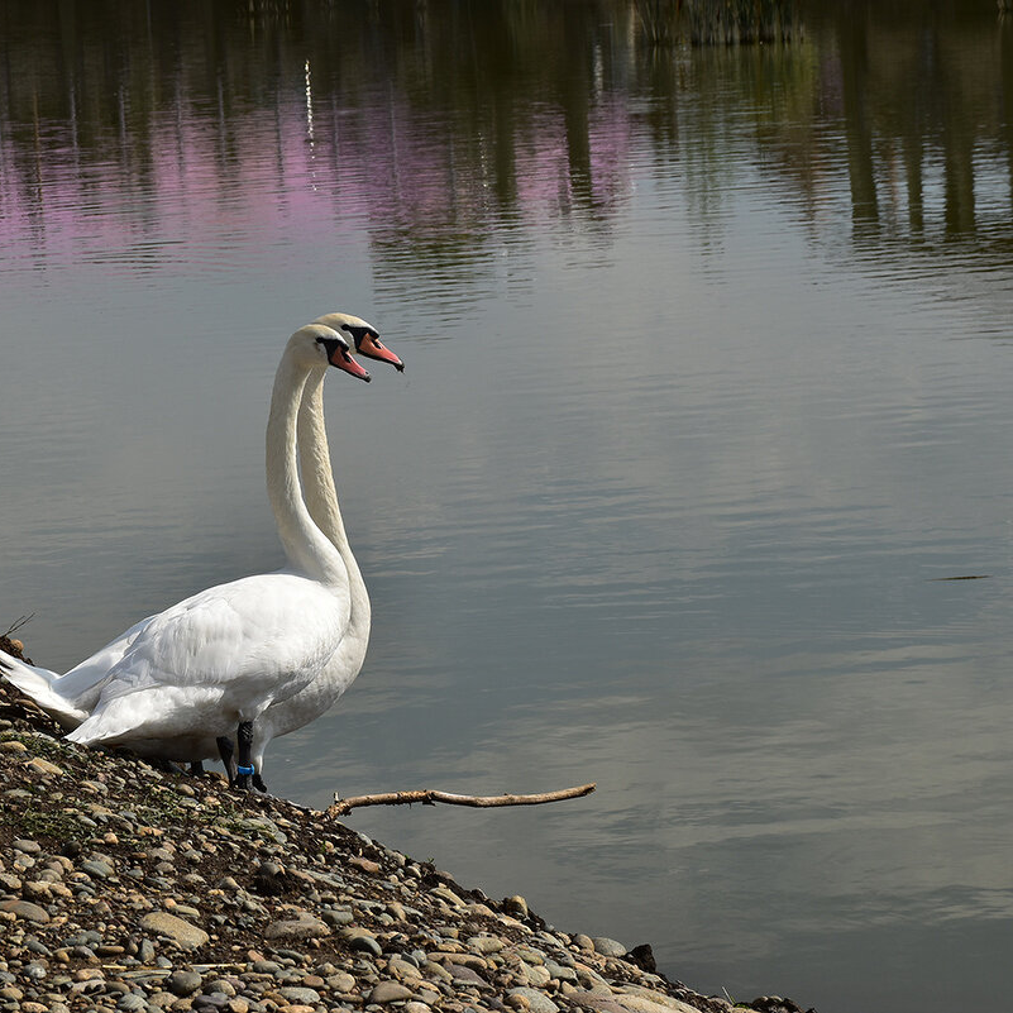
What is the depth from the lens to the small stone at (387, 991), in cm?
1016.4
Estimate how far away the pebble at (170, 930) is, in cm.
1080.5
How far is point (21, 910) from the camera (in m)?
10.680
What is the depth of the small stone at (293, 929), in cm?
1111.7
